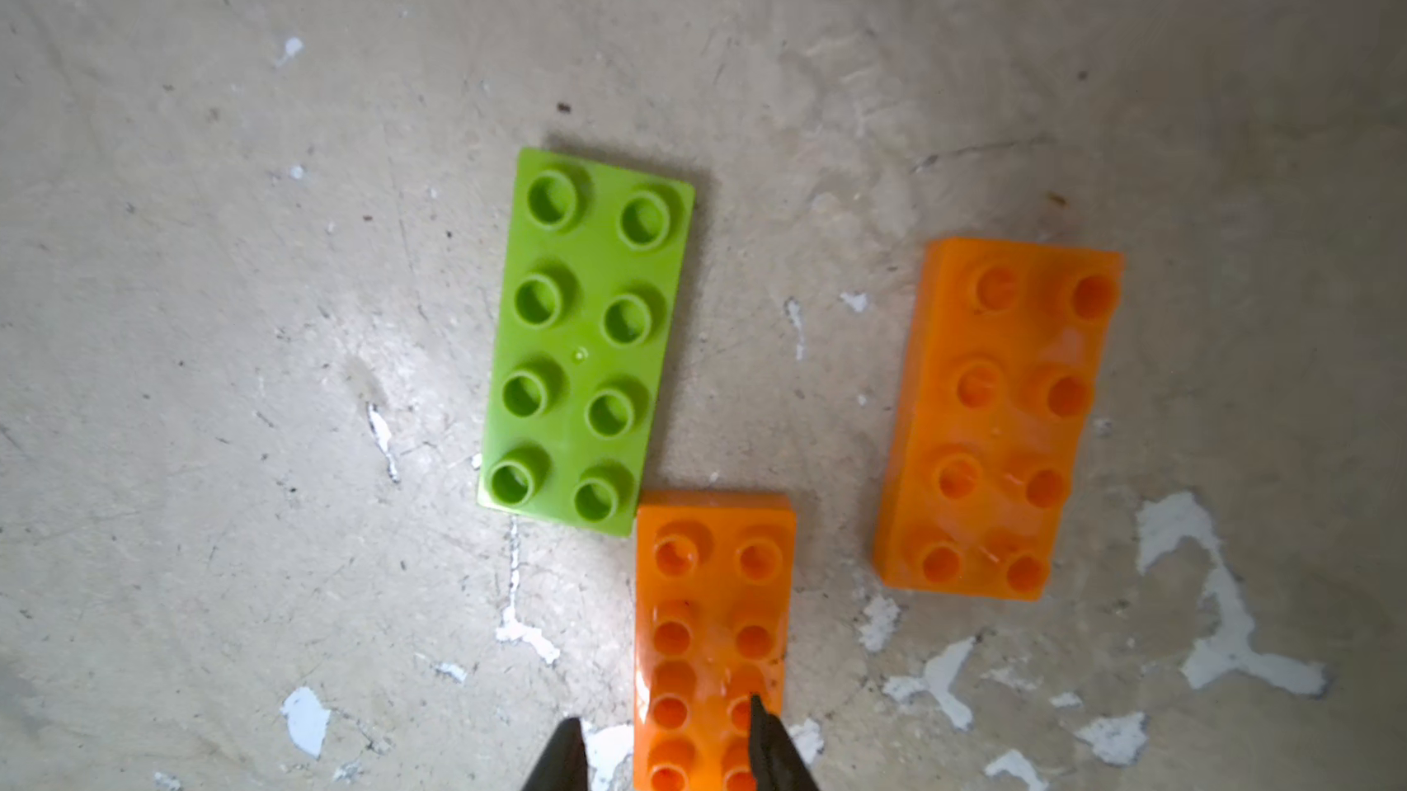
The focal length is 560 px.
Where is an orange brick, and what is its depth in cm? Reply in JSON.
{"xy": [1016, 304], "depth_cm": 9.5}
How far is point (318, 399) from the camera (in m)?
0.12
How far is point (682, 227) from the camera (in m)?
0.10
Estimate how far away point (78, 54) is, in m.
0.10
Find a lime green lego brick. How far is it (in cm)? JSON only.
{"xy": [598, 225], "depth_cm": 9.9}
